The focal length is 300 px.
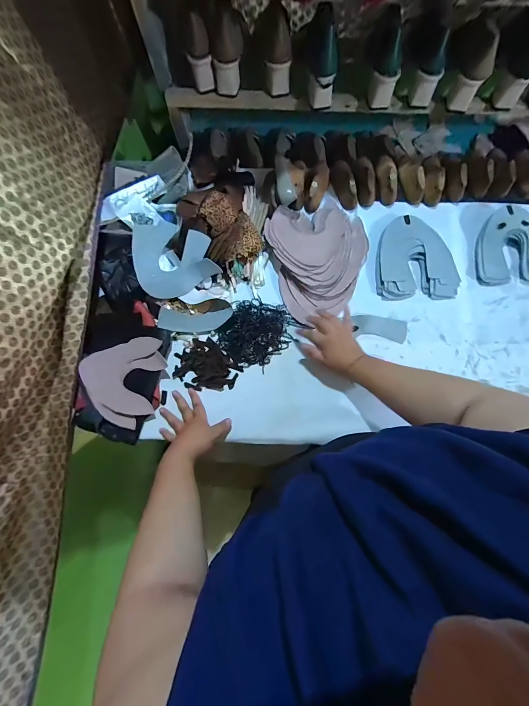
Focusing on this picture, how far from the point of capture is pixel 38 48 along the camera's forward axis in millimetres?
528

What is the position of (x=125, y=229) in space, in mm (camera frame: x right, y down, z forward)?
(-335, -297, 734)

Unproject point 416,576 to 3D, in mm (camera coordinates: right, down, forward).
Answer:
(98, 144, 195)

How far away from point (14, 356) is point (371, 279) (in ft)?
2.35

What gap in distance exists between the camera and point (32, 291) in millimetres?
529

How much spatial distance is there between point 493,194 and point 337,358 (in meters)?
0.61

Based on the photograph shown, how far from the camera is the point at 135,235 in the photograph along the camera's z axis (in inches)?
26.44

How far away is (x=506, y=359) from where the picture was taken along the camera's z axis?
65.9 cm

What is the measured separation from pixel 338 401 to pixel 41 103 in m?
0.78

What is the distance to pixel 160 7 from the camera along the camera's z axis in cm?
65.4

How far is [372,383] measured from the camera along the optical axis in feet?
1.79

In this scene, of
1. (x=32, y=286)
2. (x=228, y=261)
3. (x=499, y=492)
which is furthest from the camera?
(x=228, y=261)

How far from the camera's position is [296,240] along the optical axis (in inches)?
26.85

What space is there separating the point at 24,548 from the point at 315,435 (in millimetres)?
608

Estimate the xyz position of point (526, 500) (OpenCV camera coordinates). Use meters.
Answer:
(0.167, 0.094, 0.195)

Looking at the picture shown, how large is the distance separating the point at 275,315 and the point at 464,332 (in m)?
0.43

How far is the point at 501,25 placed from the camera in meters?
0.59

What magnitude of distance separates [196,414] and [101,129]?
0.75 meters

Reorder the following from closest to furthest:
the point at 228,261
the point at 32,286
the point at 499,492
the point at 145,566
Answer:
the point at 499,492 → the point at 145,566 → the point at 32,286 → the point at 228,261

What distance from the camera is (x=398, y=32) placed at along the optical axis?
0.60m

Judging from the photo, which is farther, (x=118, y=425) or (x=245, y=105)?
(x=245, y=105)

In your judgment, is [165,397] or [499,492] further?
[165,397]

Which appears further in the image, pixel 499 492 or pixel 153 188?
pixel 153 188
